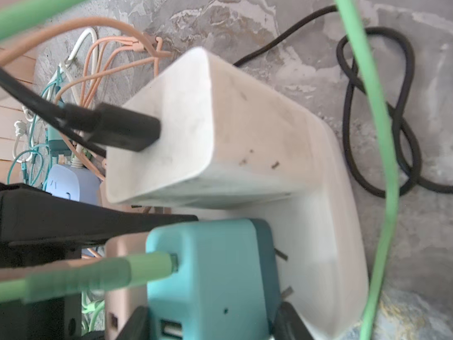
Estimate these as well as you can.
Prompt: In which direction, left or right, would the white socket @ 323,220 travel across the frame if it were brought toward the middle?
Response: left

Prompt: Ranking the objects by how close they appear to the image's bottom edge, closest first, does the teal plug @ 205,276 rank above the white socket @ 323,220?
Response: yes

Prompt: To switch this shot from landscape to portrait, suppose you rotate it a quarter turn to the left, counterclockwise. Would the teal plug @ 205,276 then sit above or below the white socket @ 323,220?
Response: below

